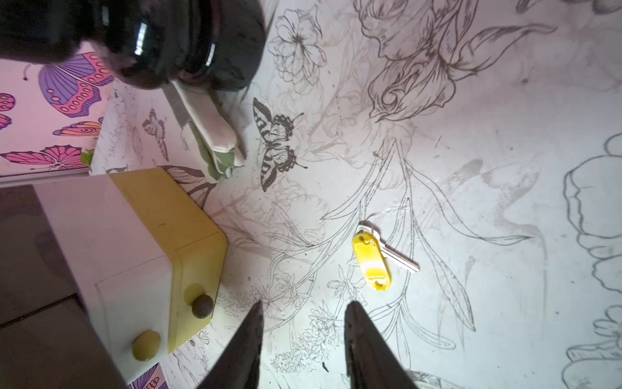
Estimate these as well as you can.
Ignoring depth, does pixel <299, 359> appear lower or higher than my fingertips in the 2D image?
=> In the 2D image, pixel <299, 359> appears lower than the fingertips.
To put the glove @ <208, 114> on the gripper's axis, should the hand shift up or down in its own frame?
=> Move up.
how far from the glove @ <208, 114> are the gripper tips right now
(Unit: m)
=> Around 0.188 m to the glove @ <208, 114>.
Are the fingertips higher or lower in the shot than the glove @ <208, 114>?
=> The fingertips are lower in the shot.
